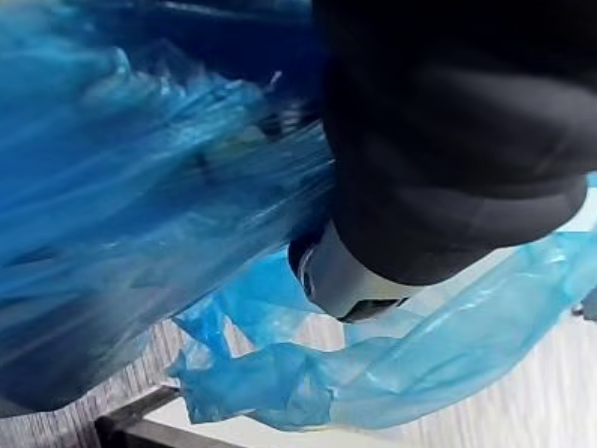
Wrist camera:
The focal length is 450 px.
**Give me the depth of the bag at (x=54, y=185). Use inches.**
3.6 inches

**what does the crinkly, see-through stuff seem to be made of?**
it looks like thin plastic film.

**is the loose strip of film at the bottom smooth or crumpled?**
it's crumpled and creased.

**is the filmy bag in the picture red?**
no, it's blue

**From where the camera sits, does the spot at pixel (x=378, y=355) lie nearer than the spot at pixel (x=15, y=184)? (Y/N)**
N

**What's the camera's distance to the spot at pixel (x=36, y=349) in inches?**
4.6 inches

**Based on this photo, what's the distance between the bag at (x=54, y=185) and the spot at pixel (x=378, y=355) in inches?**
3.2 inches

